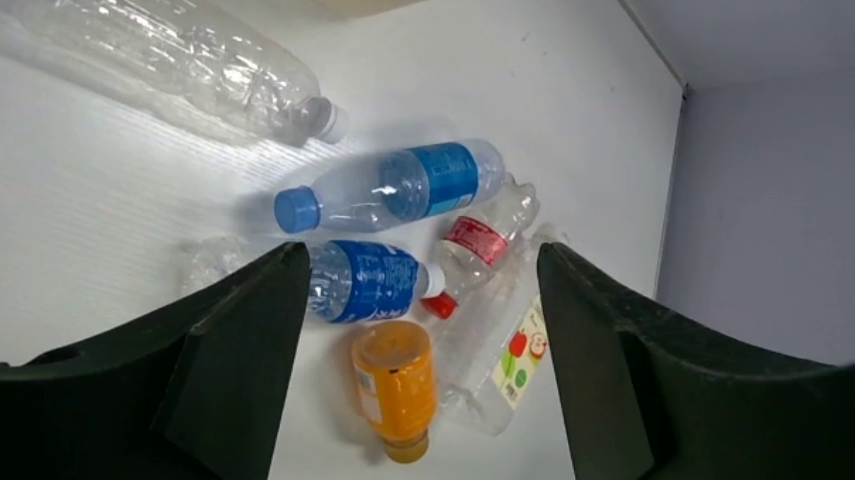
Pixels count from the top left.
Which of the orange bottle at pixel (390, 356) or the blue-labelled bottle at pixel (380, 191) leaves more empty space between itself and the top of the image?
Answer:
The orange bottle
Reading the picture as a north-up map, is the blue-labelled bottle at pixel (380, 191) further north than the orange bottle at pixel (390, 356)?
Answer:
Yes
